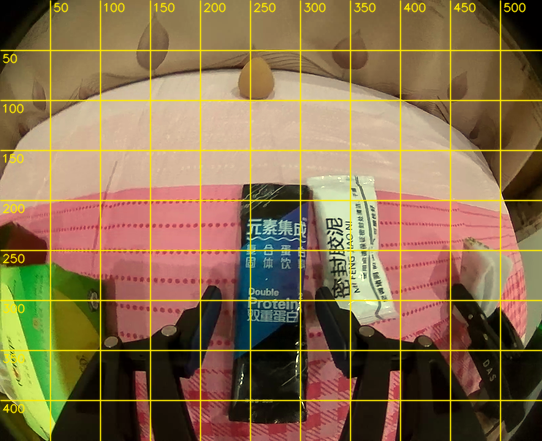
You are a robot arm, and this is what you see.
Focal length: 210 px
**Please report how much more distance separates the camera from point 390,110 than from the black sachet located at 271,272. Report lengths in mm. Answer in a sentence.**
The range offset of point 390,110 beyond the black sachet located at 271,272 is 115 millimeters.

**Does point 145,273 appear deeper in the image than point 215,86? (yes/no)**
No.

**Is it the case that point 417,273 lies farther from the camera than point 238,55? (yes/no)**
No.

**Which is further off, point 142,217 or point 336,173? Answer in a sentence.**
Of the pair point 142,217 and point 336,173, the one farther out is point 336,173.

